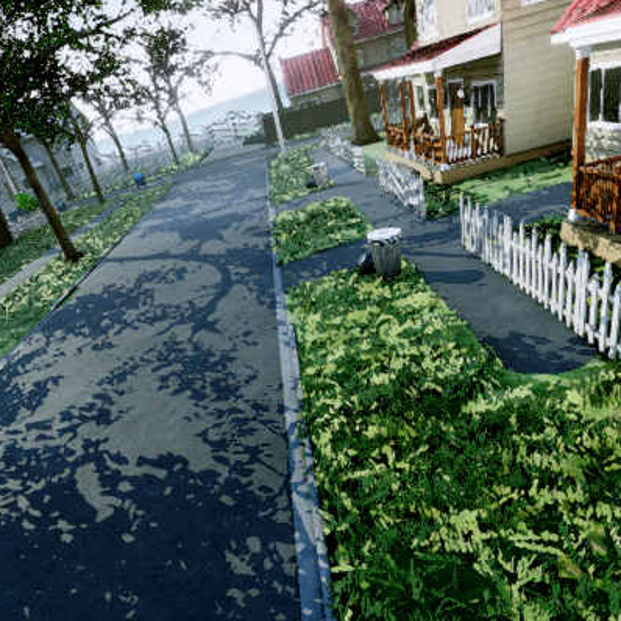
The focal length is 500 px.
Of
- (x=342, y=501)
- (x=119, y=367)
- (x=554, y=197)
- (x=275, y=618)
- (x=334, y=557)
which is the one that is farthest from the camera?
(x=554, y=197)

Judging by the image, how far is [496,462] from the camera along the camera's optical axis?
5299 millimetres

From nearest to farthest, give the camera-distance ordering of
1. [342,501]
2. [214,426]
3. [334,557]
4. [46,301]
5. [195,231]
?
[334,557]
[342,501]
[214,426]
[46,301]
[195,231]

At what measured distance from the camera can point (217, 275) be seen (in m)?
14.0

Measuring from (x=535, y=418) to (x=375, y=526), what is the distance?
243 centimetres

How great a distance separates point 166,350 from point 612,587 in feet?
27.1

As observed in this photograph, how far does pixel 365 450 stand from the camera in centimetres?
572

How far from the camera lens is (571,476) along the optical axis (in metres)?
4.93

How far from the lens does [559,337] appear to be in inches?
284

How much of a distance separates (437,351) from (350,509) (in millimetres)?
3075

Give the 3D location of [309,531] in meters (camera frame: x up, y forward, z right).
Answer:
(-2.28, 4.91, -0.01)

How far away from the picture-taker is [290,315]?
1024 centimetres

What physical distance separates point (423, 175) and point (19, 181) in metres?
52.6

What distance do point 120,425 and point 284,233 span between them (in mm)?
9632

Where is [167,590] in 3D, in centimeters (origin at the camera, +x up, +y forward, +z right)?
(-275, 450, -140)

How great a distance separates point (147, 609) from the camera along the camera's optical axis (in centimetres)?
434

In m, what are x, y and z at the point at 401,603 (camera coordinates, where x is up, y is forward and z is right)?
(-2.41, 3.89, 0.75)

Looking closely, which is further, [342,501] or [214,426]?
[214,426]

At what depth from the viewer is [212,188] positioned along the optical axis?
31.2 meters

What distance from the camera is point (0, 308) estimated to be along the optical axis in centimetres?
1586

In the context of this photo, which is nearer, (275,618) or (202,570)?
(275,618)

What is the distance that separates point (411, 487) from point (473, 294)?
15.9ft

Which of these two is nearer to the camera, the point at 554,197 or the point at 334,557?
the point at 334,557
